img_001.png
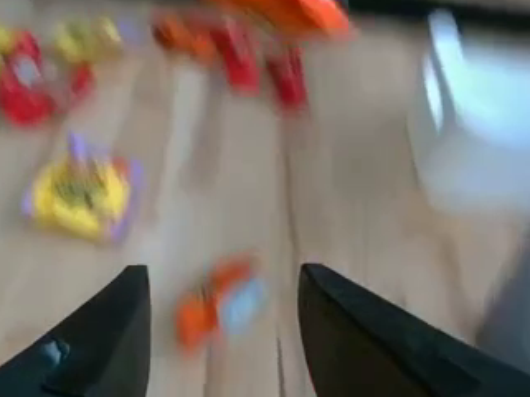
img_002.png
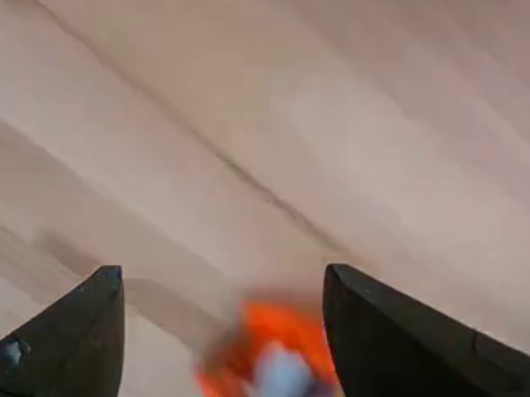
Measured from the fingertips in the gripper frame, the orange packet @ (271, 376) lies 0.021 meters right, 0.075 meters down and 0.068 meters forward.
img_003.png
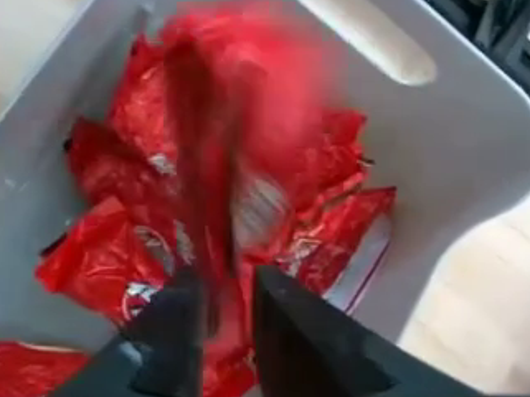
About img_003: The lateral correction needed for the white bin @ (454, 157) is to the right.
